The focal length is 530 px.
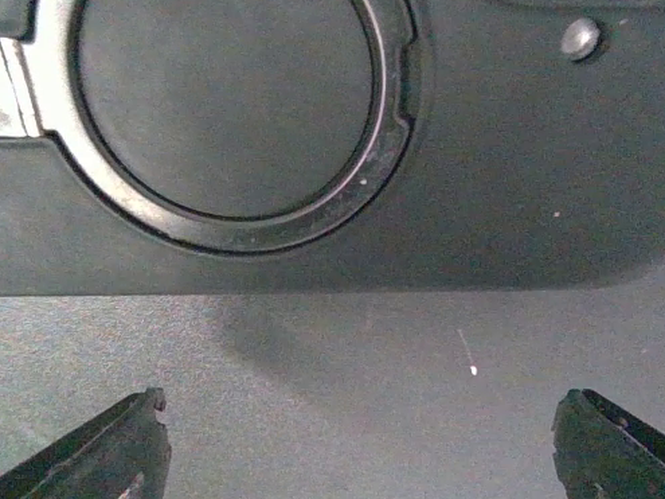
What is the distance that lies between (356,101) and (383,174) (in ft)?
0.04

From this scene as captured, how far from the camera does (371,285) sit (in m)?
0.11

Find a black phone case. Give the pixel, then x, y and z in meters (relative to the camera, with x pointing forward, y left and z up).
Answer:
[528, 152], at (0.093, -0.035, 0.017)

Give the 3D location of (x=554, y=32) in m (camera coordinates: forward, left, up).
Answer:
(0.083, -0.036, 0.035)

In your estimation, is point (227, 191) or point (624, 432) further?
point (227, 191)

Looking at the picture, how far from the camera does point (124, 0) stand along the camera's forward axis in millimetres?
82

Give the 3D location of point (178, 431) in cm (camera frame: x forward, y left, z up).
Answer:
(12.8, 3.7, -4.4)

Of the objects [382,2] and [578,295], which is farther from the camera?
[578,295]

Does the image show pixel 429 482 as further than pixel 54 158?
Yes

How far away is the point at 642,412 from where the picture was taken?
4.88 inches

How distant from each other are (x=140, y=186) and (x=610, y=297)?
0.10 m

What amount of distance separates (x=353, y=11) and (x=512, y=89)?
3.0cm

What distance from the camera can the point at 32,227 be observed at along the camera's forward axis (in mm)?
102

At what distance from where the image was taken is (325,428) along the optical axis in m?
0.13

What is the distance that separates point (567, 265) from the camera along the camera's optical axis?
0.10 m

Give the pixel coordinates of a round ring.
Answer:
(225,213)

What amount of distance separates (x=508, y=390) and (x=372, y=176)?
62 millimetres

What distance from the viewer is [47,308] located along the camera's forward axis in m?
0.11

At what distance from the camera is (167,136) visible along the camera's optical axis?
0.305 feet
